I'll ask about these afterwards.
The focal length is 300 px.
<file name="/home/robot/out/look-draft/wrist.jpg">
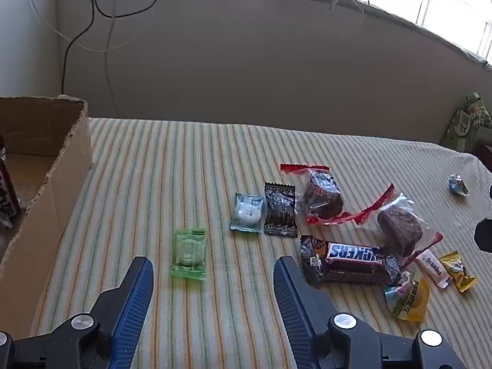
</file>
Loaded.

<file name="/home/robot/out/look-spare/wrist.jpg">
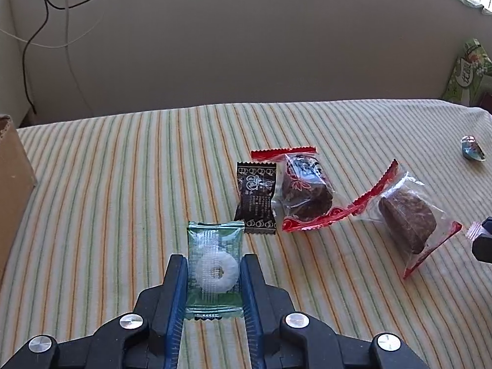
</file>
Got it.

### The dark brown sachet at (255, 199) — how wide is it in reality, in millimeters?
23mm

